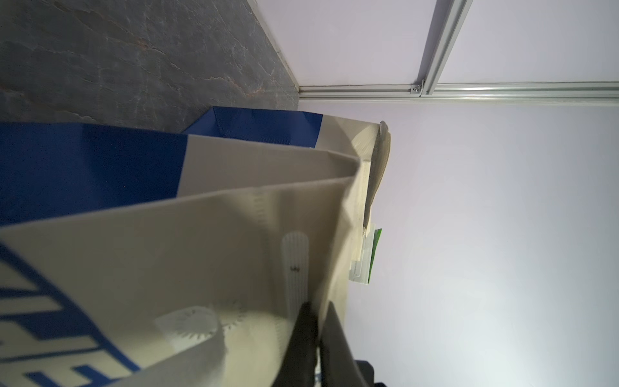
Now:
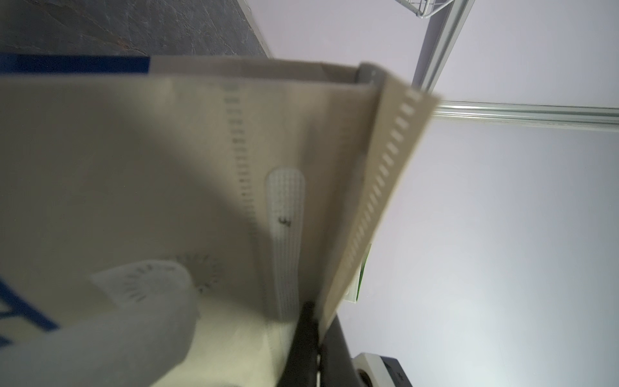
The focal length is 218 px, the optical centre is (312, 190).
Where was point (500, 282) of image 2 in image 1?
[510, 262]
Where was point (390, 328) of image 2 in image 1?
[400, 309]
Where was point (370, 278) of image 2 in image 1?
[380, 263]
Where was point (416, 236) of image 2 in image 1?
[425, 220]
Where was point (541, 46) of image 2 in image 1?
[551, 21]
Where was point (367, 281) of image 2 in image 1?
[377, 265]
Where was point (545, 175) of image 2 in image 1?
[556, 155]
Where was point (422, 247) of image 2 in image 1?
[431, 230]
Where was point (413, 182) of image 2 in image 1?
[421, 167]
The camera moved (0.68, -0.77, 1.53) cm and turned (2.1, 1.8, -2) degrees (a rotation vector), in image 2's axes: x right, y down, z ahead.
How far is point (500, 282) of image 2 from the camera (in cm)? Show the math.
In image 1: (510, 262)
Lens distortion: small
Without the rotation = (510, 262) rotated by (-2.1, -1.8, 2) degrees = (498, 276)
Shift in y = 276 − 282 = -6 px, too small to triangulate
Depth by eye ≈ 56.7 cm
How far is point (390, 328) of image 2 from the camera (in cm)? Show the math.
In image 1: (400, 309)
Lens distortion: small, but non-square pixels can throw off triangulation
Depth by eye ≈ 61.2 cm
